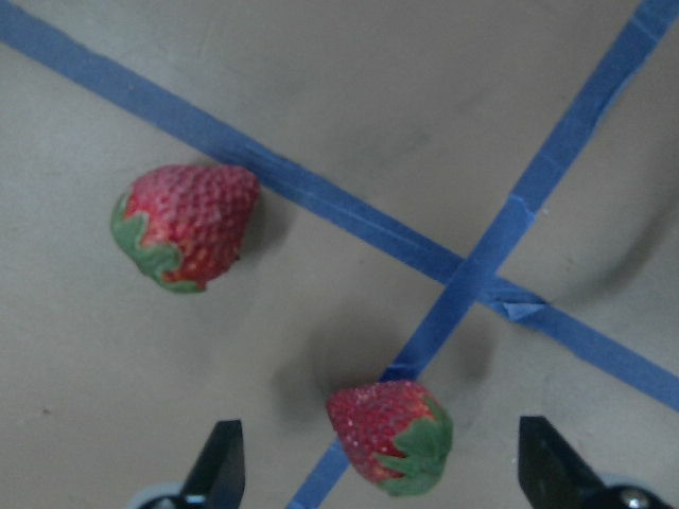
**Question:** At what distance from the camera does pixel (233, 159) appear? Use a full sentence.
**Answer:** The z-distance from the camera to pixel (233, 159) is 13.3 centimeters.

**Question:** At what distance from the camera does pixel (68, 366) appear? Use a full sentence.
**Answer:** The z-distance from the camera to pixel (68, 366) is 15.5 centimeters.

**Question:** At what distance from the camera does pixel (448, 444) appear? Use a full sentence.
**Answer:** The z-distance from the camera to pixel (448, 444) is 14.1 centimeters.

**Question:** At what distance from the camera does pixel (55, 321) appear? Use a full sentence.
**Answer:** The z-distance from the camera to pixel (55, 321) is 14.9 centimeters.

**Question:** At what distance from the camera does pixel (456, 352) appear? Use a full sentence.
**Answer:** The z-distance from the camera to pixel (456, 352) is 15.2 centimeters.

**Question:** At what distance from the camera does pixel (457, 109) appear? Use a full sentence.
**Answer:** The z-distance from the camera to pixel (457, 109) is 12.8 centimeters.

